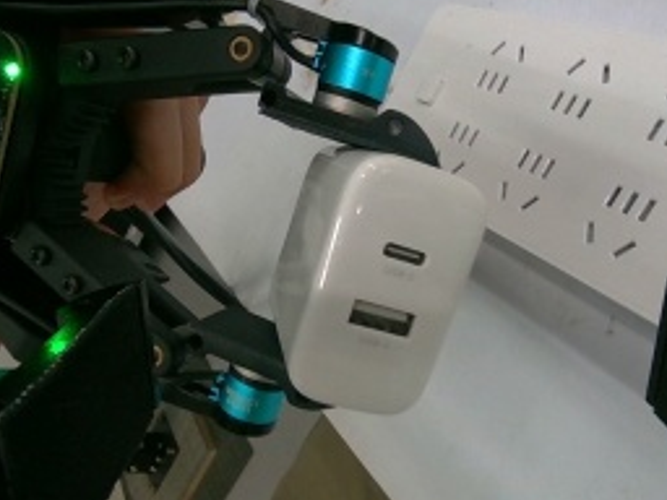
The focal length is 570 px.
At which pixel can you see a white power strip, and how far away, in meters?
[637,115], 0.194 meters

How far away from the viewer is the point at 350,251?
0.324ft

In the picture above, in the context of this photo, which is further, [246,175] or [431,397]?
[246,175]

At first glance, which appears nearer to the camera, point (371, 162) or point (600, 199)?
point (371, 162)

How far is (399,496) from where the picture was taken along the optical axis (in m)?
0.26

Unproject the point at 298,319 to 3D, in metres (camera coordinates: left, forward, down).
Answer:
(0.007, 0.105, 0.013)

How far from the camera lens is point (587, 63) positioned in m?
0.21

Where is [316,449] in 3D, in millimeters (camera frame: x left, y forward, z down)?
(15, 483, 172)

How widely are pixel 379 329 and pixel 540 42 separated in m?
0.18

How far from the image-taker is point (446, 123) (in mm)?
260

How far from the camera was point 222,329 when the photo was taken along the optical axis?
0.13m

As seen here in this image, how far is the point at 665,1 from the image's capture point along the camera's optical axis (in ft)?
0.75

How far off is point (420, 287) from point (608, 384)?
13.9 centimetres

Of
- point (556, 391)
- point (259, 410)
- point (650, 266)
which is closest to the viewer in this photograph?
point (259, 410)

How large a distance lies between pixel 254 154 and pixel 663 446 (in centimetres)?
34.1

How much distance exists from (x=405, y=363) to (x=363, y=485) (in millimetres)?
375

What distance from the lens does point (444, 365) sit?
0.849ft

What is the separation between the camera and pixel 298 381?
0.10 metres

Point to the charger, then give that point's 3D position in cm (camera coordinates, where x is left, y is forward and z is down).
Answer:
[376, 282], at (-0.8, 10.0, 0.6)
